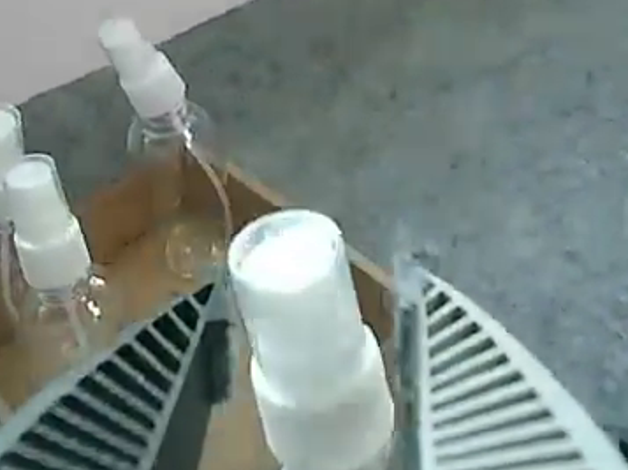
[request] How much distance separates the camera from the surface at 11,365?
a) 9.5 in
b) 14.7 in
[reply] b)
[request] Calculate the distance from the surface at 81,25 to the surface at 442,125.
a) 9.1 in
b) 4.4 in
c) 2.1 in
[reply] a)
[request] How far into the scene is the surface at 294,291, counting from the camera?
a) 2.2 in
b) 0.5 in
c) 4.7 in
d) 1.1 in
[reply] c)
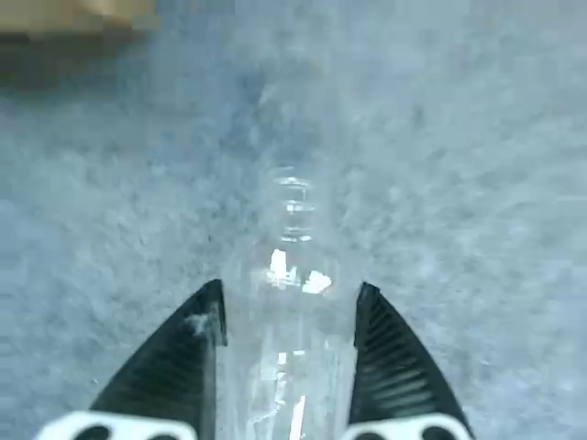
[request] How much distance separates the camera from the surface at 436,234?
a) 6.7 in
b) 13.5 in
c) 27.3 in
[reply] a)
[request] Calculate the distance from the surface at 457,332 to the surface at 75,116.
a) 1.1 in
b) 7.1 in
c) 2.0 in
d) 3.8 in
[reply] b)
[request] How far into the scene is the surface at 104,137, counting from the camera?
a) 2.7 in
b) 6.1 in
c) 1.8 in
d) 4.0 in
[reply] b)
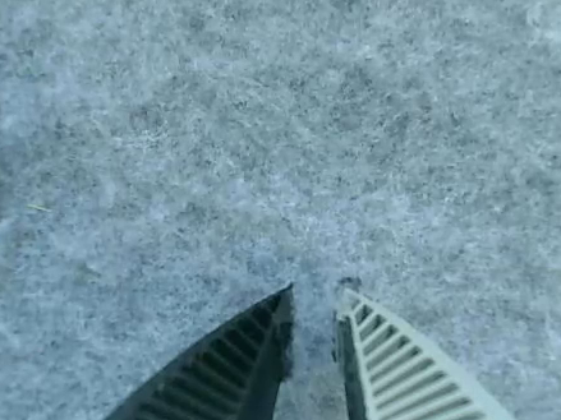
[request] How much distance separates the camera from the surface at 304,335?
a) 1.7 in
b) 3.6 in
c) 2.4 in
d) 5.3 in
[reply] d)
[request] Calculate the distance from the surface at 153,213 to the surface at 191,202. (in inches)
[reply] 0.4 in
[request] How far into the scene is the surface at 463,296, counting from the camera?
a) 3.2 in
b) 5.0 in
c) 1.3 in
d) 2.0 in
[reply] b)
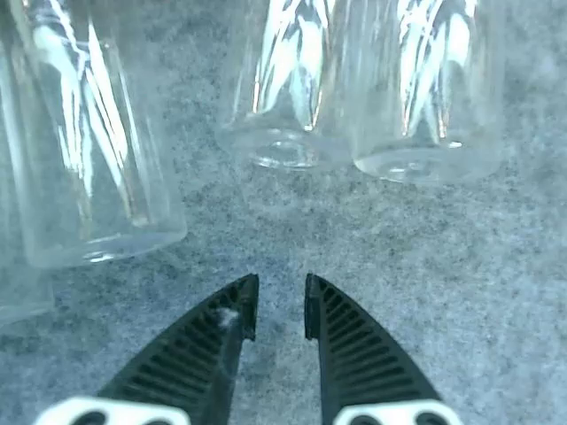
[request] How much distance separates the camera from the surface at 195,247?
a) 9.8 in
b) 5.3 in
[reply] b)
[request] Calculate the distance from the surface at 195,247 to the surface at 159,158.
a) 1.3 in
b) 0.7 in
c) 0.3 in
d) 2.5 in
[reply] a)
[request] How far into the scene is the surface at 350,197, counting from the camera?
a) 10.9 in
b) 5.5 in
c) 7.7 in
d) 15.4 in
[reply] b)
